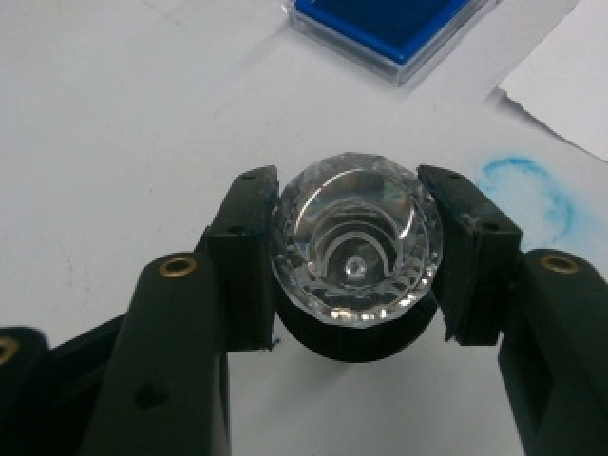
Input: Distance, the surface at column 116, row 223 to the surface at column 470, row 371? Round it. Spell it out.
Output: Eighteen centimetres
Input: please estimate depth for the surface at column 151, row 56
Round it. Spell it out.
Output: Twenty-seven centimetres
Input: So how far away from us is the surface at column 513, row 327 in this picture? Round it. Spell it out.
Output: Eight centimetres
Input: depth from camera for the surface at column 529, row 95
Round it. Spell it out.
Output: Twenty-two centimetres
